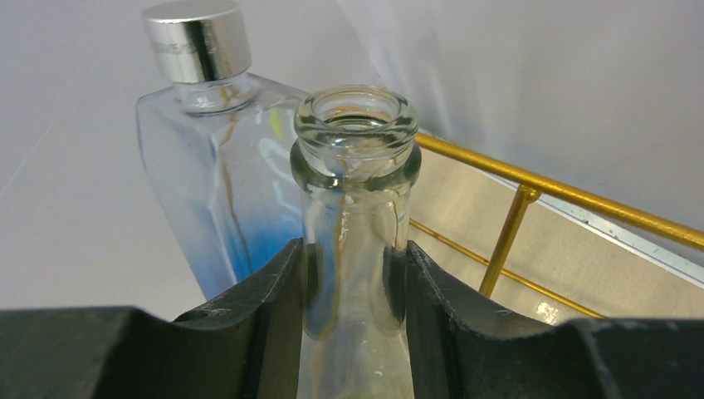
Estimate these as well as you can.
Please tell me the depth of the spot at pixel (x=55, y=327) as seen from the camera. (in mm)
33 millimetres

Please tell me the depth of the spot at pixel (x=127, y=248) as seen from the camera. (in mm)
246 millimetres

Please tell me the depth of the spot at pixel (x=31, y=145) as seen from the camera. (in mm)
186 millimetres

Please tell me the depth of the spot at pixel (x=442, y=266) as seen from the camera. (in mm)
320 millimetres

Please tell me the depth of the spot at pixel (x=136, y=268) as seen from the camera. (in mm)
257 millimetres

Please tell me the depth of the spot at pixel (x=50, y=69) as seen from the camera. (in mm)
180 millimetres

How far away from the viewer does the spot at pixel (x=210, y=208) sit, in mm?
144 millimetres

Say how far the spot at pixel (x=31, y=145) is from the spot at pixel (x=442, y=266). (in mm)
292 millimetres

